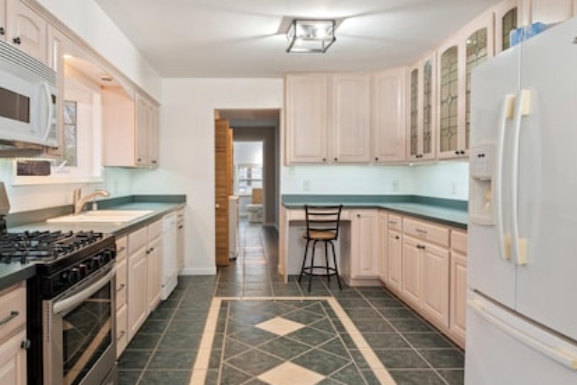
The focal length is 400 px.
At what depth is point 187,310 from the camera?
349 cm

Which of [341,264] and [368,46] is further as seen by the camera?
[341,264]

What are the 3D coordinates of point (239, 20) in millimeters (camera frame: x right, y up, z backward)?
(-389, 1333, -3032)

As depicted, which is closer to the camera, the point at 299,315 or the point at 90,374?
the point at 90,374

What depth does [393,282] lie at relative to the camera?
4001 mm

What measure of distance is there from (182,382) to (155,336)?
721mm

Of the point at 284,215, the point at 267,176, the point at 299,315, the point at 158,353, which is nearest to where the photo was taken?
the point at 158,353

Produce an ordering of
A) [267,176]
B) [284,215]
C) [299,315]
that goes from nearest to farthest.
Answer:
[299,315] → [284,215] → [267,176]

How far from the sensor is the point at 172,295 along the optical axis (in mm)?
3925

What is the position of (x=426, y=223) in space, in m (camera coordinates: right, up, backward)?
(1.08, -0.25, -3.30)

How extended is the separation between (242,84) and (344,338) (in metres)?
3.12

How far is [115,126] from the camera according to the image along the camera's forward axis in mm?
3521

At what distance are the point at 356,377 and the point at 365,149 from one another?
2753 mm

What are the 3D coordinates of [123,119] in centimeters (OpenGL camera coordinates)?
(-153, 68, -353)

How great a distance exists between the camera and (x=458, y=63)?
345 cm

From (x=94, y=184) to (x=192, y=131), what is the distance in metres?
1.58

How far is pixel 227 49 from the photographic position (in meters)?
3.68

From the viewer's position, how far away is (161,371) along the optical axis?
2.39 metres

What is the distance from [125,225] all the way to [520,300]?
6.94ft

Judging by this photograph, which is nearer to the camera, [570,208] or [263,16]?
[570,208]

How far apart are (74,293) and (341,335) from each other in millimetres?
2102

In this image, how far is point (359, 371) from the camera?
251 centimetres

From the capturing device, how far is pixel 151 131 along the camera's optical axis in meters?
4.22
